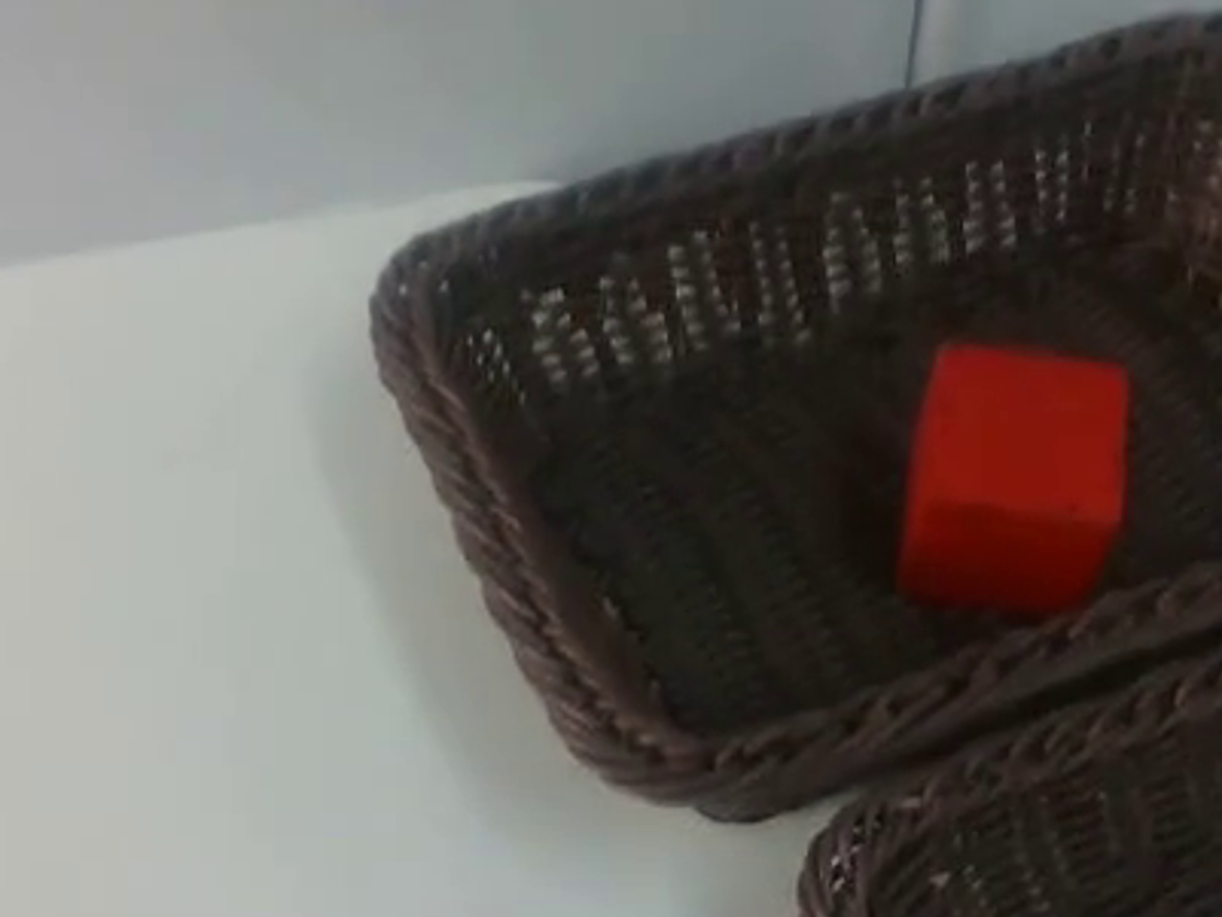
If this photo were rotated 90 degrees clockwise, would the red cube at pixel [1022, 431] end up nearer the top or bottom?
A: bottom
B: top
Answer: A
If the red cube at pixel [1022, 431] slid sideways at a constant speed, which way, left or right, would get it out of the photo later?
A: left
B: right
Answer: A
